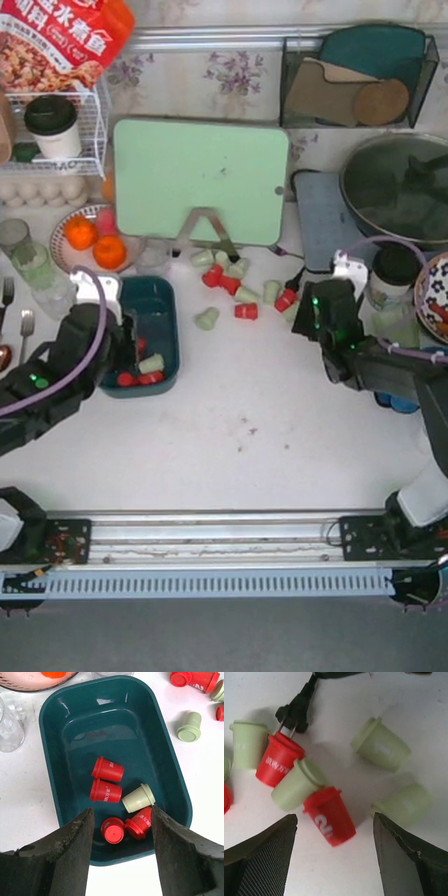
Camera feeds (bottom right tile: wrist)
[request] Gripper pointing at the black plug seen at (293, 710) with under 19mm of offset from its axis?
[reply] no
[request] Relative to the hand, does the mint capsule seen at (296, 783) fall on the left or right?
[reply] left
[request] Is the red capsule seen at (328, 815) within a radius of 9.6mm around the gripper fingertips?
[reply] no
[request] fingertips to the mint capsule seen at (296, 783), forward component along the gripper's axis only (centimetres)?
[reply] 3.9cm
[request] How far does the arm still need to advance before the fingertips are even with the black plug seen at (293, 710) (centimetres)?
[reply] 10.1cm
